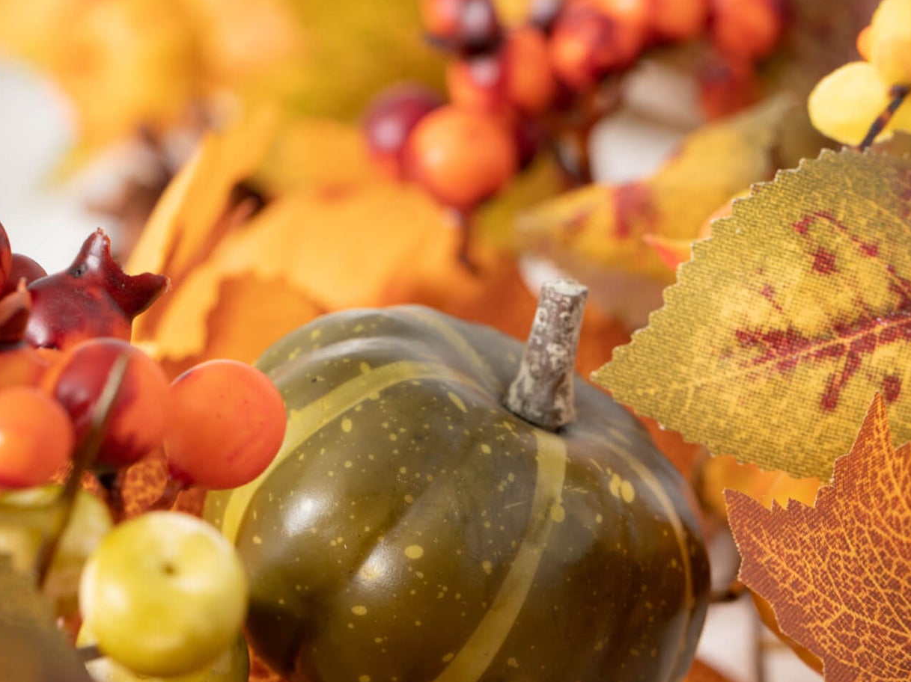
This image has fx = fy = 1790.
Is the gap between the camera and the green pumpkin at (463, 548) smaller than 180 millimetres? no
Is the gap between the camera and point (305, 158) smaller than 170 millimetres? no
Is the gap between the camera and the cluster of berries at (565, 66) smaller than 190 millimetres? no
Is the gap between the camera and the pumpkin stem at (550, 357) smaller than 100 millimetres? no
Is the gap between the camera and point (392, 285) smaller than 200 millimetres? no
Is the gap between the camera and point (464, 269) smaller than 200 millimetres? no
